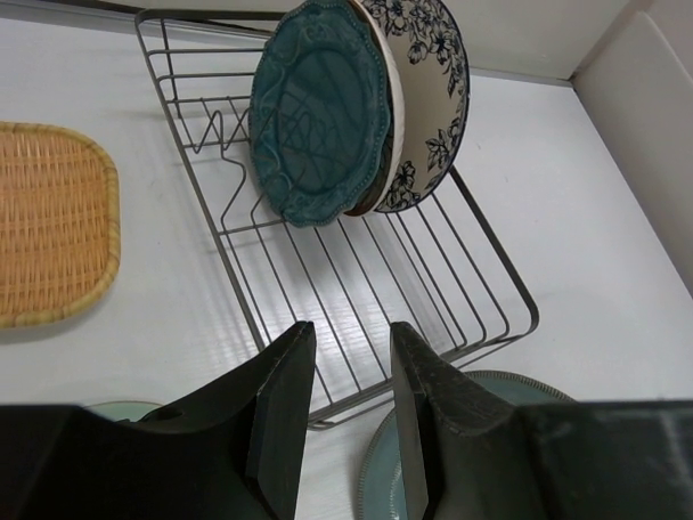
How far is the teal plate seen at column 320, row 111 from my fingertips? Roughly 31.3 centimeters.
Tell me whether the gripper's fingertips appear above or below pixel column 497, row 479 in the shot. Above.
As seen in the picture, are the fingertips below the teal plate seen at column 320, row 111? Yes.
